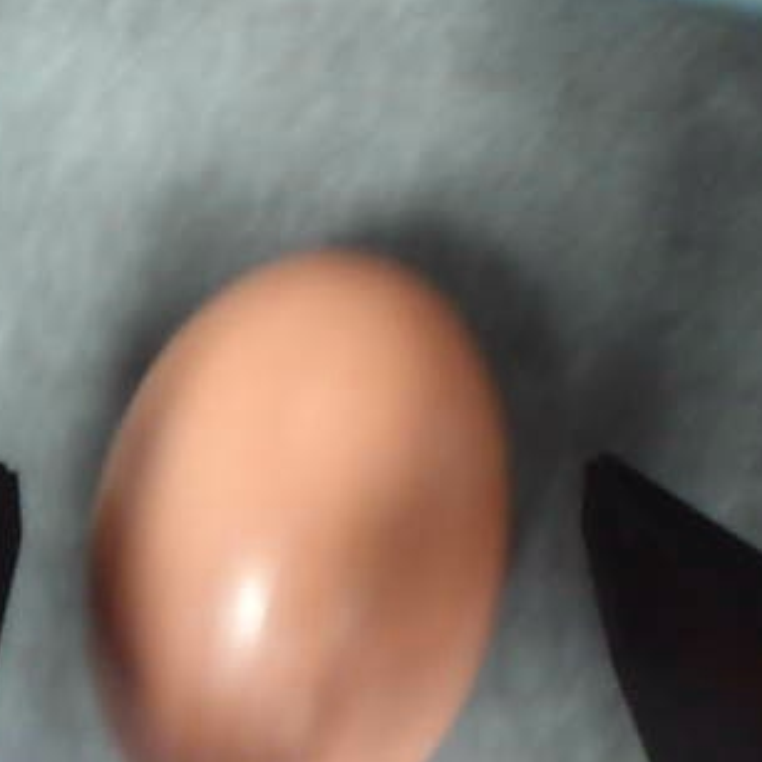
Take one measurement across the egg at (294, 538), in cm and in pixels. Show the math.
Actual span ≈ 4.3 cm
Opposite edges: (93, 538), (505, 538)
Span in pixels = 505 - 93 = 412 px
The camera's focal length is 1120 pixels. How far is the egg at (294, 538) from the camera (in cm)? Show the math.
Depth = focal length · actual span / span in pixels = 1120 · 4.3 / 412 = 11.7 cm
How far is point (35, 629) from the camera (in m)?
0.142
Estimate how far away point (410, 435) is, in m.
0.110
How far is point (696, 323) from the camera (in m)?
0.138
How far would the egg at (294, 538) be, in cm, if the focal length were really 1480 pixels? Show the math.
Depth = focal length · actual span / span in pixels = 1480 · 4.3 / 412 = 15.4 cm
